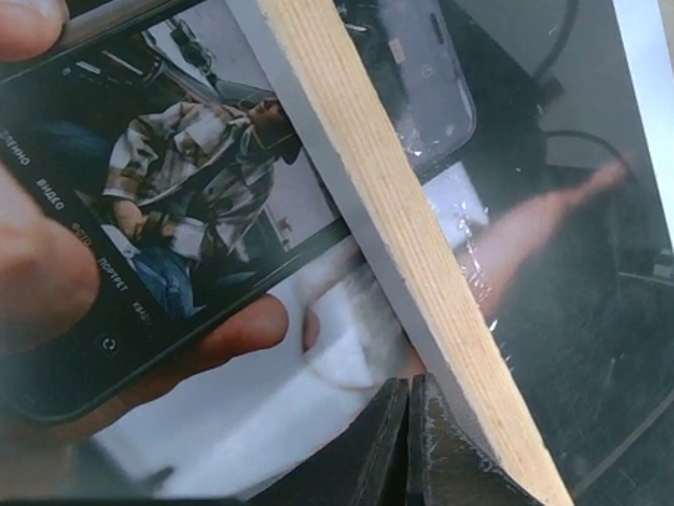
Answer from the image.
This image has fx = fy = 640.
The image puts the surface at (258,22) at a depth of 13.8 cm.
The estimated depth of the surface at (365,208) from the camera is 14.8 cm.
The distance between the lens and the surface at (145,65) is 14.7 cm.
